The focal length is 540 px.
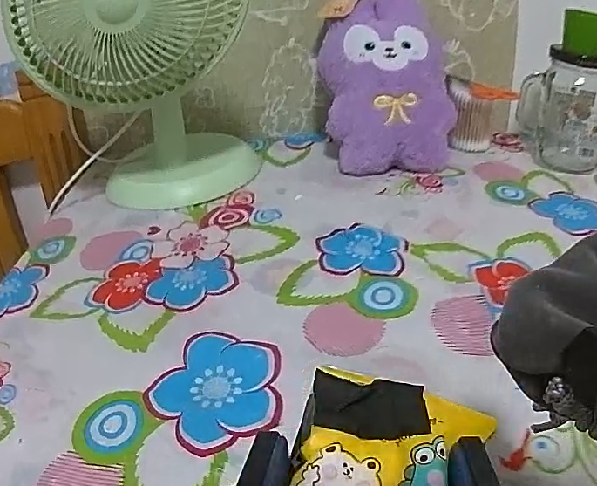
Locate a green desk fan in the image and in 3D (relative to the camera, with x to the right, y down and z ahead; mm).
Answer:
(128,40), at (-142, -168, 406)

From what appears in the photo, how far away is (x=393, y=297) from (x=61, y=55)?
34.1 centimetres

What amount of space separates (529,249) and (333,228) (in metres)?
0.169

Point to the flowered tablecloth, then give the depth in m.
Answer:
(220, 311), 0.377 m

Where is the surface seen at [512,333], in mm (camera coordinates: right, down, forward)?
(58, 24, 136)

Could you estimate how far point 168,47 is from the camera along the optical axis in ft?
1.374

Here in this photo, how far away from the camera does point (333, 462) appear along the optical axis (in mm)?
112

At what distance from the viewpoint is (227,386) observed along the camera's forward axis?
313 millimetres

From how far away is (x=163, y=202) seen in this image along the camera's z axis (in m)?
0.527

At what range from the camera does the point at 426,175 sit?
556 mm

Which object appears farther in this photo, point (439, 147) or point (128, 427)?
point (439, 147)

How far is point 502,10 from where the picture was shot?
60.5 centimetres

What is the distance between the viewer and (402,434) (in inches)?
4.59

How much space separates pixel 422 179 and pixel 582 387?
17.75 inches

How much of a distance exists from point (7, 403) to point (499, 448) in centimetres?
30.6

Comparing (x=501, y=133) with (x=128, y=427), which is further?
(x=501, y=133)

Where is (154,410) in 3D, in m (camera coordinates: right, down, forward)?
(-0.087, 0.096, 0.299)

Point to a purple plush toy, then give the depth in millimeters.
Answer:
[383, 92], 538 millimeters

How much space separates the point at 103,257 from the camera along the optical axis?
1.497 feet

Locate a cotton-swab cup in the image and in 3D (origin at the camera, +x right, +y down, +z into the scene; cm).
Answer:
(472,119), at (19.9, -14.9, 59.4)

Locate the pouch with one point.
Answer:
[586,302]

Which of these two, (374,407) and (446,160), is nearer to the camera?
(374,407)
